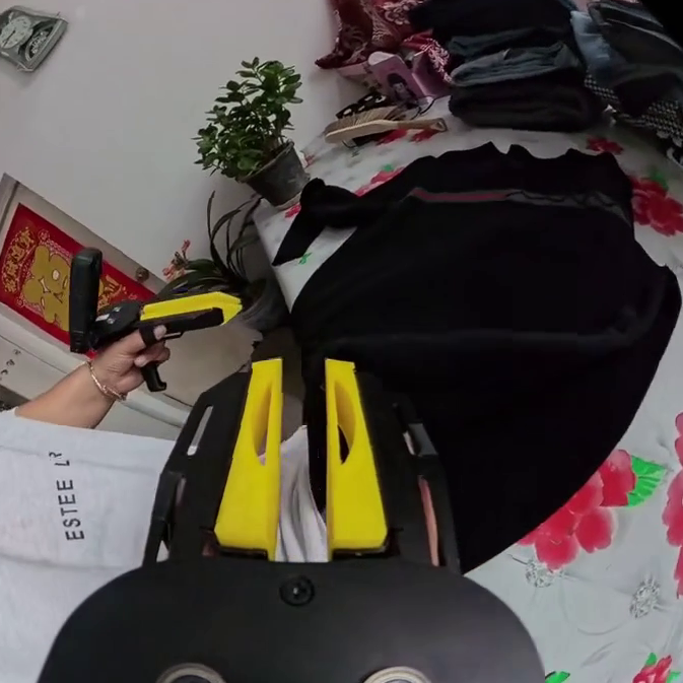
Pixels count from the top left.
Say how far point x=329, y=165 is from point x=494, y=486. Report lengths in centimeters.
100.5
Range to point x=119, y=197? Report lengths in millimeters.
918
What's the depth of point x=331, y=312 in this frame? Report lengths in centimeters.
43.9
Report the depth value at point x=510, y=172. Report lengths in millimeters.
393
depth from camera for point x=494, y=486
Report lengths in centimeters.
20.5
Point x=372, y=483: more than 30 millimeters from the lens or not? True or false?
True
